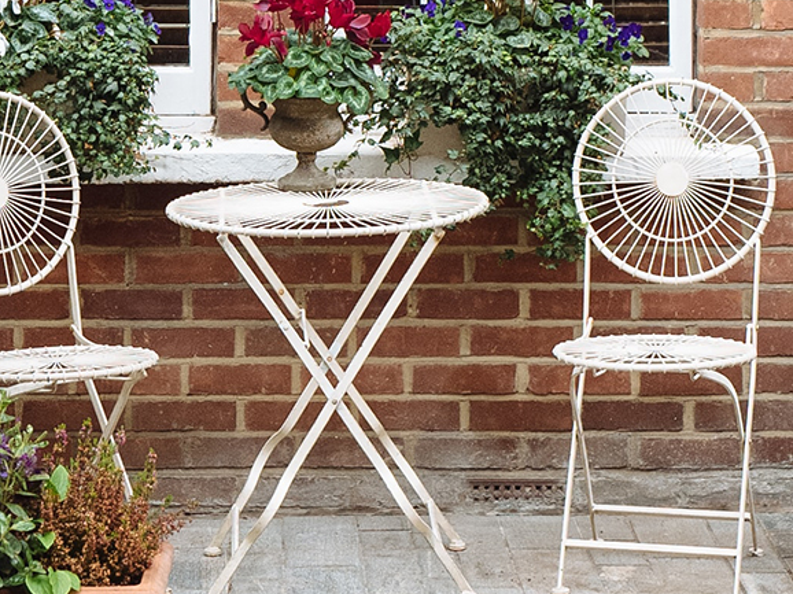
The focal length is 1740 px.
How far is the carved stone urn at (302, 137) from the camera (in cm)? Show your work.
Opposite edges: (305, 98), (305, 191)
Physical size ~ 22.1 cm
Size in the image = 191 - 98 = 93 px
Distance from the camera = focal length * physical size / size in the image = 1740 * 22.1 / 93 = 413.5 cm
